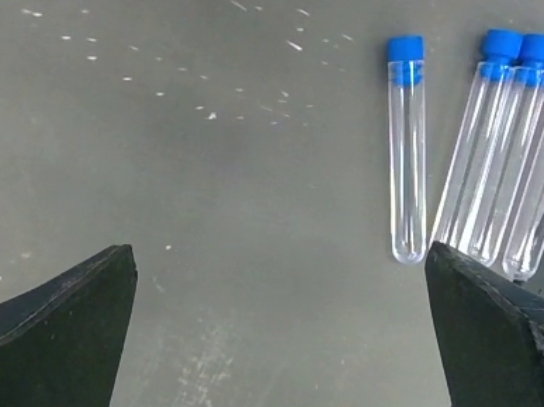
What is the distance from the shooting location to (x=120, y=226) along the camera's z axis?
0.22 metres

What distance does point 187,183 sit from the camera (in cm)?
21.7

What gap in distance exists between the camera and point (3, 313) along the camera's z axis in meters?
0.10

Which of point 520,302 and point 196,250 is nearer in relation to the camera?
point 520,302

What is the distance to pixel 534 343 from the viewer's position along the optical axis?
0.277ft

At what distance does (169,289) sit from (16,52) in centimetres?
11.1

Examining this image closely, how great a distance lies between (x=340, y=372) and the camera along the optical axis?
22.5 cm

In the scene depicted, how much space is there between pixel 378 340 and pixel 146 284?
0.10m

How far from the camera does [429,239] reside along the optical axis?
21.4 centimetres

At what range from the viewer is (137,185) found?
21.8 cm

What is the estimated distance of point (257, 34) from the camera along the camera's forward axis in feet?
0.68

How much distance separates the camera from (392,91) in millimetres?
207

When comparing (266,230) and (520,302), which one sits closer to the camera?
(520,302)

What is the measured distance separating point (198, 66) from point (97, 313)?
11.8 cm

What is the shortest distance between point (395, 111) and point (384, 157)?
0.059ft

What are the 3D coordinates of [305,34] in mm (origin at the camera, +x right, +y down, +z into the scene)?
(13, -64, 206)

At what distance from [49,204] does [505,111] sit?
0.596 ft

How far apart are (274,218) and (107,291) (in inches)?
3.88

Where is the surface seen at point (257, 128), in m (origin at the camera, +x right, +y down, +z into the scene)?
(-0.005, -0.029, 0.212)

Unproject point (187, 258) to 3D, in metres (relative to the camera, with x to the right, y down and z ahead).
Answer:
(-0.034, 0.022, 0.221)
